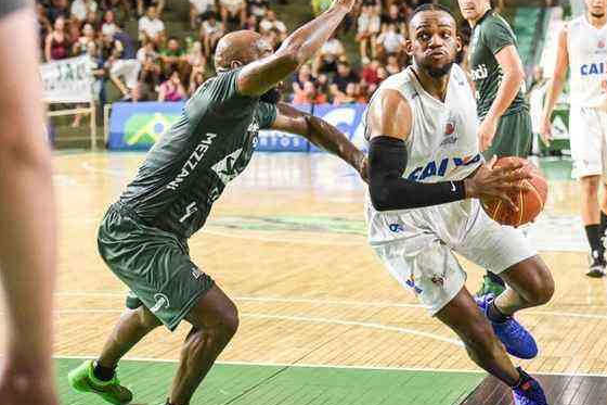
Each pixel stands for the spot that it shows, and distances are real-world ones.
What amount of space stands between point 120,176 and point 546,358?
11.7 metres

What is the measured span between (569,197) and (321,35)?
10224 millimetres

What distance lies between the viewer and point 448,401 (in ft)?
19.0

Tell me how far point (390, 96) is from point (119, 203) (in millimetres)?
1224

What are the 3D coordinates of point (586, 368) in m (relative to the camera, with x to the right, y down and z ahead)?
(1.44, 0.84, 6.39)

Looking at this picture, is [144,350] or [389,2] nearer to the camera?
[144,350]

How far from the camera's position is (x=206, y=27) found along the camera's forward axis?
84.3 ft

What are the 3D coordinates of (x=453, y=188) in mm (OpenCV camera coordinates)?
(576, -54, 4843)

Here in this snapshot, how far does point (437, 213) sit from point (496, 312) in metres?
0.71

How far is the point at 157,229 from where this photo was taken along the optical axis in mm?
5263

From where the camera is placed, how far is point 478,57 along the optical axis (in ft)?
27.2

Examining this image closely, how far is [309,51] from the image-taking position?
472cm

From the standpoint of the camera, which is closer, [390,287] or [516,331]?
[516,331]

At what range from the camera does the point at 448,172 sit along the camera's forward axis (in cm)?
543

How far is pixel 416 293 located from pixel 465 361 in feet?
5.45

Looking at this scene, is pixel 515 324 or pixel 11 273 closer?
pixel 11 273

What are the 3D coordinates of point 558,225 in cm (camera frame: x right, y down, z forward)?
(246, 22, 1217)

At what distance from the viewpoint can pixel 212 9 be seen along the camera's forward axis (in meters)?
27.0

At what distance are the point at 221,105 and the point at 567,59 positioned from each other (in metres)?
5.35

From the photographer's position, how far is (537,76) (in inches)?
850

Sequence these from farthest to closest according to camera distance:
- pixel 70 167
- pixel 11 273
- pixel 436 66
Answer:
pixel 70 167 → pixel 436 66 → pixel 11 273

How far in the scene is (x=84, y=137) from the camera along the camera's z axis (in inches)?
980

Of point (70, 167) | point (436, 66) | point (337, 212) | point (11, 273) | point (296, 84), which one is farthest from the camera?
point (296, 84)
